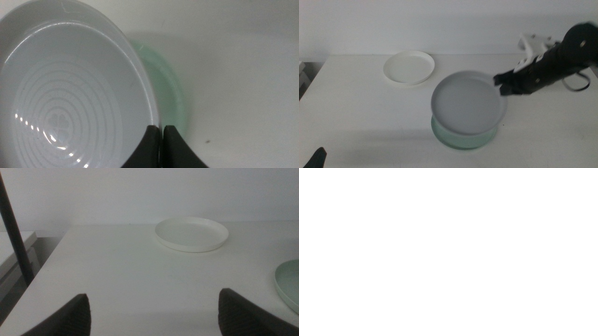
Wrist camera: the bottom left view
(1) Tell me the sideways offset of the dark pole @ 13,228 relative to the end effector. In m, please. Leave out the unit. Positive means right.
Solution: -0.258
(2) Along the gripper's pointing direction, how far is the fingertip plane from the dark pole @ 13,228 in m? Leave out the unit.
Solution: 0.290
